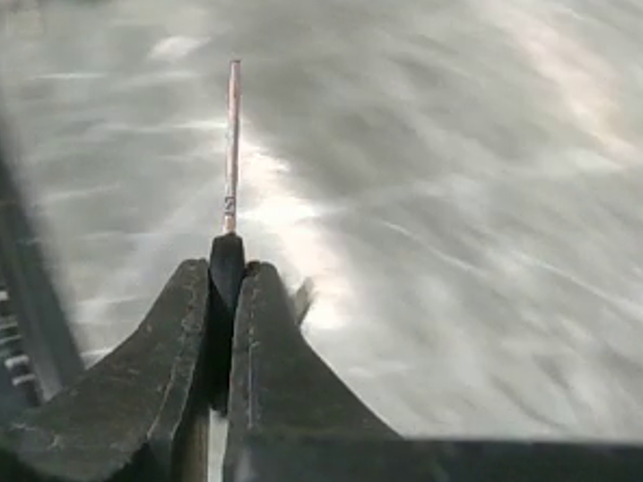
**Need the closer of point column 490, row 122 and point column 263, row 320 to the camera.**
point column 263, row 320

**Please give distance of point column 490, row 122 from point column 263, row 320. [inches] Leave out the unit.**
11.1

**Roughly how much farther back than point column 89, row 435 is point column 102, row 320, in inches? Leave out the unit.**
14.0

